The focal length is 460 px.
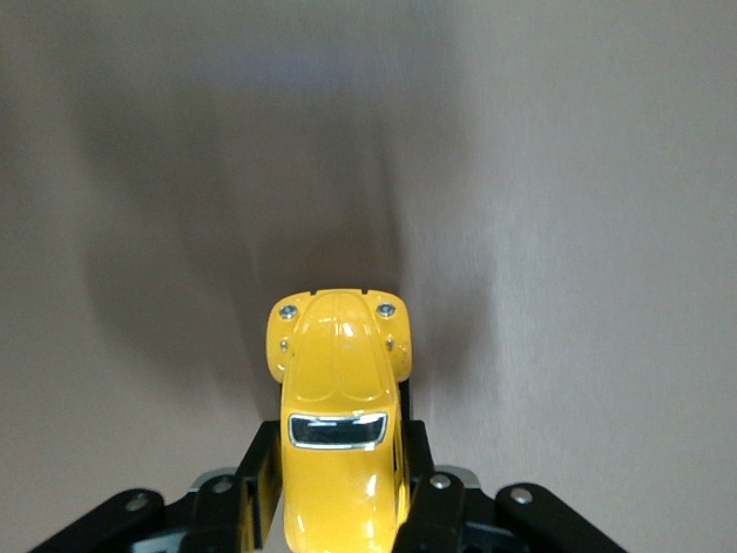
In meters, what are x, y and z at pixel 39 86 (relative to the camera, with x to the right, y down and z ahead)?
(-0.106, -0.062, 0.147)

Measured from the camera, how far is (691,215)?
145 millimetres

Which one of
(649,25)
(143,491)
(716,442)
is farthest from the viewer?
(716,442)

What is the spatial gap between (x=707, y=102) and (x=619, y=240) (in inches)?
1.90

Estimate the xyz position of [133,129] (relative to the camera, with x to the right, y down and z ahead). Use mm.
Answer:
(-77, -48, 148)

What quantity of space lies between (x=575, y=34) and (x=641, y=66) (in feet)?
0.074

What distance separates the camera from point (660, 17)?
134 millimetres

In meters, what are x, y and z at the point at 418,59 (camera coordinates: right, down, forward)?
(0.015, -0.067, 0.140)

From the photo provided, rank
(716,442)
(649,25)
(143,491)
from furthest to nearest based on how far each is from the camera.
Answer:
(716,442) > (649,25) > (143,491)

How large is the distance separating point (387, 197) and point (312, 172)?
26mm

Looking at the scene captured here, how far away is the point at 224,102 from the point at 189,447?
0.407 ft

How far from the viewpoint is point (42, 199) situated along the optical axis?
15.4 centimetres

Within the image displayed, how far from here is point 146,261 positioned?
15.6 centimetres

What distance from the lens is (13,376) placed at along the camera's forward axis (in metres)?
0.167

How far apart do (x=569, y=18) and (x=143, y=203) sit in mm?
148

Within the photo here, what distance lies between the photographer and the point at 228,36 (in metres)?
0.141

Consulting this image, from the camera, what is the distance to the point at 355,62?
141 millimetres

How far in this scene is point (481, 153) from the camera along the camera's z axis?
144 millimetres

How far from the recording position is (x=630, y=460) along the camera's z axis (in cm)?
16.2

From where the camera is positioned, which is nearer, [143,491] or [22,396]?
[143,491]

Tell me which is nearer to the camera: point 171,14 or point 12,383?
point 171,14

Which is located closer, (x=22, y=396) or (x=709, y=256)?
(x=709, y=256)

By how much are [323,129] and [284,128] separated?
0.041 feet
